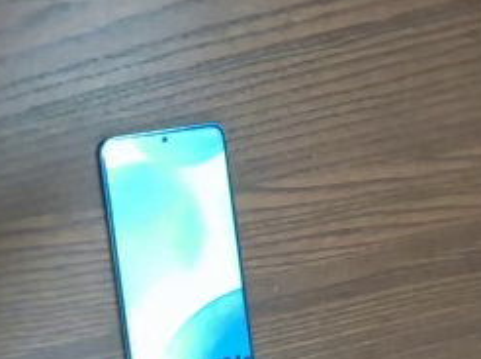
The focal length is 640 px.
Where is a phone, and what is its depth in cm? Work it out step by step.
Position in the image: (167, 166)
Edge pixels: (117, 275), (239, 258)
Size in the image = √((239 - 117)² + (275 - 258)²) = 123 px
True size ≈ 7.3 cm
Distance = focal length × true size / size in the image = 640 × 7.3 / 123 = 38.0 cm
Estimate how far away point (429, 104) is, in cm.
44.7
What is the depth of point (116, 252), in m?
0.359
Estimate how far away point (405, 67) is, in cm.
44.1
